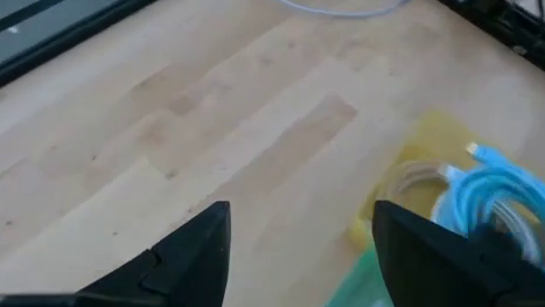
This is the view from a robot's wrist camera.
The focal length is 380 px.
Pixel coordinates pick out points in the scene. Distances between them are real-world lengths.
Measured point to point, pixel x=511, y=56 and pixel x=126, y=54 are 59.1 cm apart.
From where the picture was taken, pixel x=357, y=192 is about 47.0 cm away.
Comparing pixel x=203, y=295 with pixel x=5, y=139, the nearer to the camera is pixel x=203, y=295.
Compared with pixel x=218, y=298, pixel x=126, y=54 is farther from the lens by 43.8 cm.
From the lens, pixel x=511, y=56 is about 59.9 cm away.
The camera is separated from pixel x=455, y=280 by 6.8 cm.
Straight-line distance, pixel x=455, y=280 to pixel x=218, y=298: 5.3 cm.
